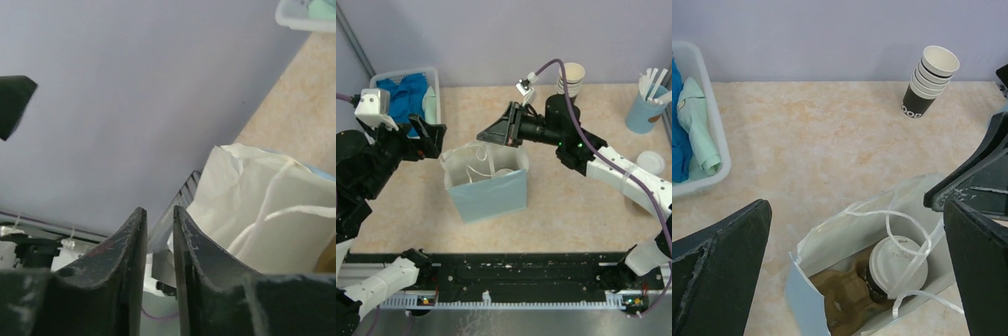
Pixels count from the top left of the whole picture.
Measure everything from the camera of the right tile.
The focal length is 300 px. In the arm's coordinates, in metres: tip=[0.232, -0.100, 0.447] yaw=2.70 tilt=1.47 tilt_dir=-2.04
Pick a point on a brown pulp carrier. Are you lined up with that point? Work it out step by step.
Brown pulp carrier: pixel (834, 298)
Going straight down, the gripper lands at: (813, 289)
Error right in the image ≈ 0.064 m
Error up in the image ≈ 0.041 m (measured in the arm's xy plane; from this camera angle, the point appears below the landing spot)
Image right, in the arm's axes = (cos(yaw), sin(yaw)) = (cos(2.70), sin(2.70)) = (-0.904, 0.427)
Image up, in the arm's axes = (-sin(yaw), cos(yaw)) = (-0.427, -0.904)
Move = error right × image right + error up × image up = 0.064 × (-0.904, 0.427) + 0.041 × (-0.427, -0.904) = (-0.075, -0.010) m
New position = tip + move = (0.232, -0.100) + (-0.075, -0.010) = (0.157, -0.110) m
Length of the move = √((-0.075)² + (-0.010)²) = 0.076 m
Lined up (within 0.02 m)? 0.076 ≥ 0.02, so no
